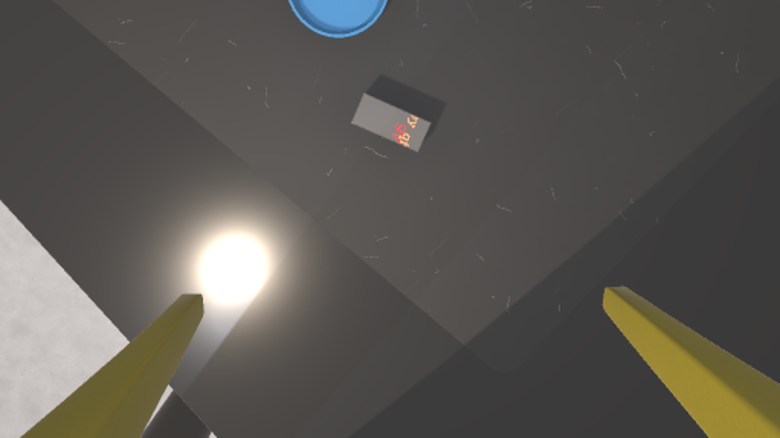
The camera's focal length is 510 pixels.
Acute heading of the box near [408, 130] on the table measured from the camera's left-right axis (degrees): 24 deg
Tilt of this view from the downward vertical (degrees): 12 deg
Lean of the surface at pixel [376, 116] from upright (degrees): 90 deg
